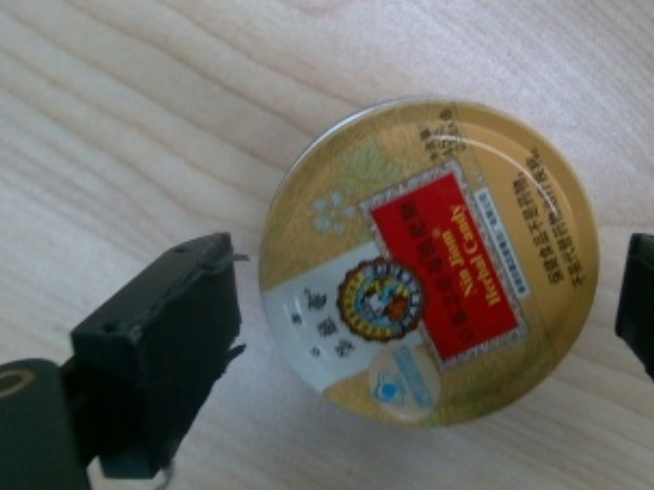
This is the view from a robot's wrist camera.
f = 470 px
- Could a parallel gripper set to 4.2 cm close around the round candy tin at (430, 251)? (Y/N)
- N
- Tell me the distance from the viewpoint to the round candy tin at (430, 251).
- 9.5 cm
